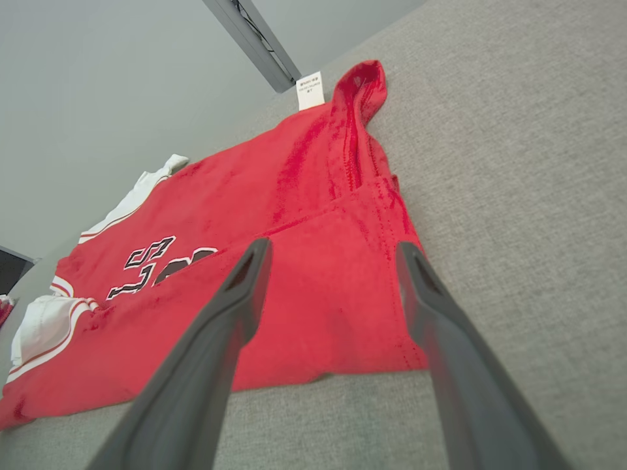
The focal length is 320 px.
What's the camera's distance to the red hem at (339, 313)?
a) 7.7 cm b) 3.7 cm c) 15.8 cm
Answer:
c)
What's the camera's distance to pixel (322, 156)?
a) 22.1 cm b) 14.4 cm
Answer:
a)
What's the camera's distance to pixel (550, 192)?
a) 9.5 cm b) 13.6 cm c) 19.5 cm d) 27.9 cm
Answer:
b)
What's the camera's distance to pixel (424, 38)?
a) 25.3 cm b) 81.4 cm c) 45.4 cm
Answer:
a)
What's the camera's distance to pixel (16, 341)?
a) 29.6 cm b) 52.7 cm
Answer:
a)
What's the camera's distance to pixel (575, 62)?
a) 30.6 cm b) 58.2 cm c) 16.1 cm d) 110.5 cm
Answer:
c)
